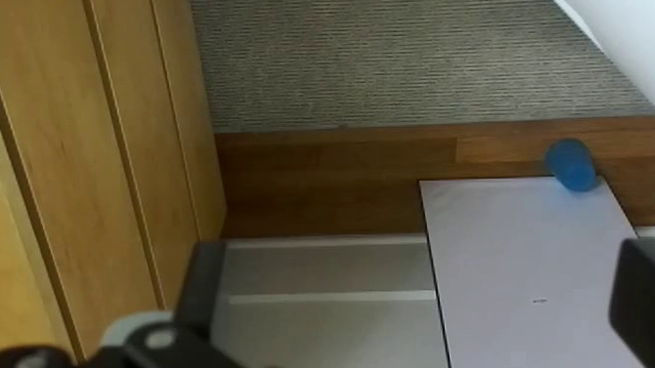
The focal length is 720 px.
(1) The surface at (425, 74) is less than 60 cm from camera, true? Yes or no?
Solution: no
(2) Of the two, the surface at (101, 168) and the surface at (307, 321), which one is farther back?
Solution: the surface at (307, 321)
(3) which one is more distant the surface at (89, 142) or the surface at (512, 3)
Solution: the surface at (512, 3)
